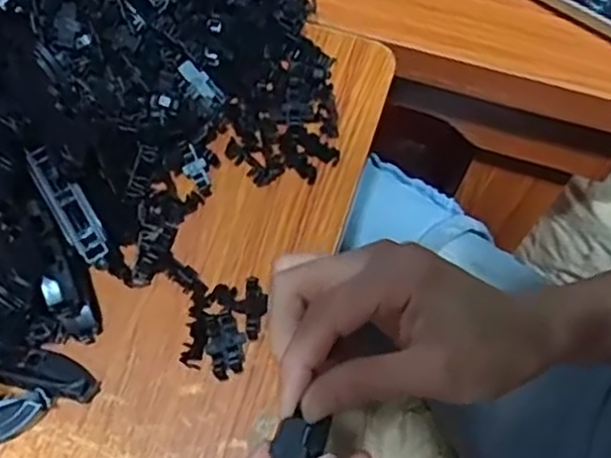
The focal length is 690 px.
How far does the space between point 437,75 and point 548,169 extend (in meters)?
0.158

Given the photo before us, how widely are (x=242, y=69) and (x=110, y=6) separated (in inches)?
3.32

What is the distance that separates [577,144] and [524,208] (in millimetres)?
130

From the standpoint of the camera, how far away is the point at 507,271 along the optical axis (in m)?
0.554

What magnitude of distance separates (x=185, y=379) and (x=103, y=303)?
0.064m

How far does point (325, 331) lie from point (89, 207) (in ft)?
0.554

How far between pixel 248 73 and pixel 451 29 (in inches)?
5.62

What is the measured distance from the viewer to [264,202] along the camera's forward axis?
0.405 metres

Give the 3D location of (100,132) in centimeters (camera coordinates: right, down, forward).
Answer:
(-11.2, -5.2, 37.8)

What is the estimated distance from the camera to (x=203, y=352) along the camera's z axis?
0.361 meters

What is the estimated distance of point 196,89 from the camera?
41.1cm

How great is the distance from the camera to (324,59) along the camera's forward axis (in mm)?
440

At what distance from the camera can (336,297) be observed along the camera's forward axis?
26.6 centimetres

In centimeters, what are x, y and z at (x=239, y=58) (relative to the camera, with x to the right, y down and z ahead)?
(-4.0, -10.3, 42.4)

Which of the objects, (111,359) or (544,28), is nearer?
(111,359)

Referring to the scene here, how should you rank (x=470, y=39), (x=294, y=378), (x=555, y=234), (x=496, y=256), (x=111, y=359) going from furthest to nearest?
1. (x=555, y=234)
2. (x=496, y=256)
3. (x=470, y=39)
4. (x=111, y=359)
5. (x=294, y=378)

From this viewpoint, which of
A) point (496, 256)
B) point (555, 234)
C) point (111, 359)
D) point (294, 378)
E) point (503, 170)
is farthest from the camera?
point (555, 234)

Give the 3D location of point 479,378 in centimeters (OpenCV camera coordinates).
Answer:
(6.7, 5.8, 26.6)

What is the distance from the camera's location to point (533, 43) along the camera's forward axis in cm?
46.9

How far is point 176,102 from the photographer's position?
15.39 inches

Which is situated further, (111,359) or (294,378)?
(111,359)

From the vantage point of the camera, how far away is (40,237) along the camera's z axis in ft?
1.142
